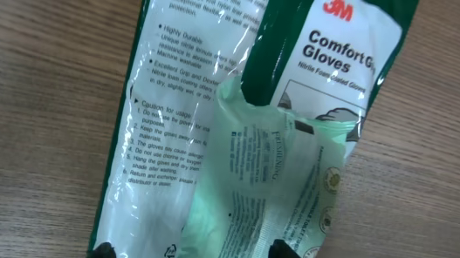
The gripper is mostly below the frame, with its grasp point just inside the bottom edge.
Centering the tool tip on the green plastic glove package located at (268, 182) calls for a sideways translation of 0.03 m right.
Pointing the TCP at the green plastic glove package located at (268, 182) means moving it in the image up.
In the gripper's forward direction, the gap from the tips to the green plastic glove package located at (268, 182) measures 0.03 m.
